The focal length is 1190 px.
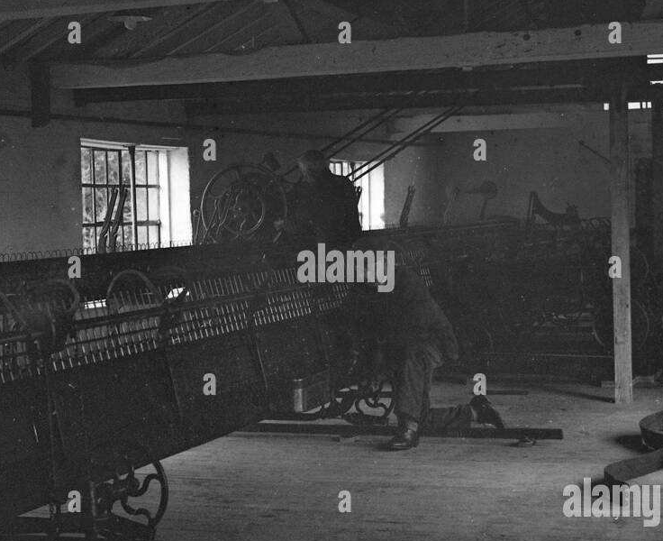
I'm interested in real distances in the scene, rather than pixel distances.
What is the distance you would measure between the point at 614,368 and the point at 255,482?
3.59m

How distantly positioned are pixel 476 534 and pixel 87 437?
1781mm

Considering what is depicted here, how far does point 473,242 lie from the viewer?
33.5 feet

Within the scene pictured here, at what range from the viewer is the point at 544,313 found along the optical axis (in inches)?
423

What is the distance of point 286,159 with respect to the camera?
13148 mm

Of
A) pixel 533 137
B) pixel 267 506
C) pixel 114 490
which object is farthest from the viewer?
pixel 533 137

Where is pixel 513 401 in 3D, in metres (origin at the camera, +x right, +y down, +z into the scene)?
(1.32, 0.96, 8.67)

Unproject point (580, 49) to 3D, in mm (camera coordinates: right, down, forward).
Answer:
(1477, -1310, 7108)

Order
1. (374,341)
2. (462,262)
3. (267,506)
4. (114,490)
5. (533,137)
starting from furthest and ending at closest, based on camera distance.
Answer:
(533,137) → (462,262) → (374,341) → (267,506) → (114,490)

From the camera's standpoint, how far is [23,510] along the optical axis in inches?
159

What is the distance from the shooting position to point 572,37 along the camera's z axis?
7091 mm

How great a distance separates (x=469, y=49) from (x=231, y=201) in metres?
1.71

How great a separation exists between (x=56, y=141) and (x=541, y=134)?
1012cm

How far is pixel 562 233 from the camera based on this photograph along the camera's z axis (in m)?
11.2

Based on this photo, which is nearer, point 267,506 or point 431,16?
point 267,506

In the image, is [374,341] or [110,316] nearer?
[110,316]

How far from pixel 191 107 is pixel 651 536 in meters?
7.08

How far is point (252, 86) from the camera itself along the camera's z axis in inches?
370

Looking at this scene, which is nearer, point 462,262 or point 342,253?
point 342,253

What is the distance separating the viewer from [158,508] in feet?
17.2

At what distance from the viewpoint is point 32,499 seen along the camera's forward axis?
4.07m

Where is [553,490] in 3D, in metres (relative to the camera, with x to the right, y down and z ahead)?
(1.11, 1.10, 5.91)

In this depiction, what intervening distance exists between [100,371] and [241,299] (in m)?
1.21
